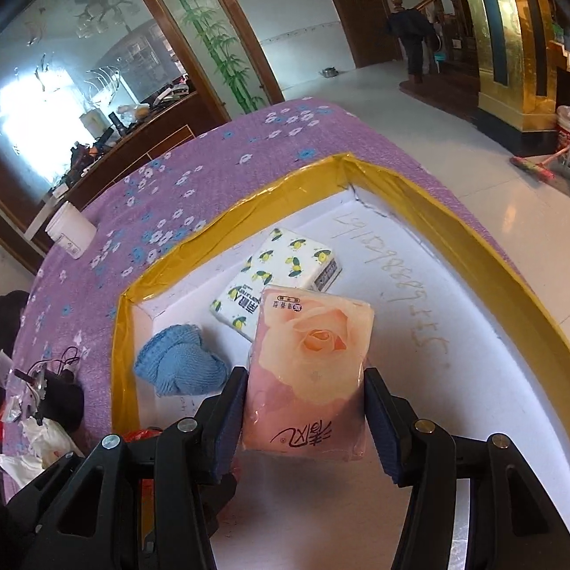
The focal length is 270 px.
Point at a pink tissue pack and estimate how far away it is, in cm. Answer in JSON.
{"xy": [305, 398], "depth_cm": 10.4}
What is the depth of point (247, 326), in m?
0.149
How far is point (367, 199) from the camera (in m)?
0.190
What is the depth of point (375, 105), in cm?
202.3
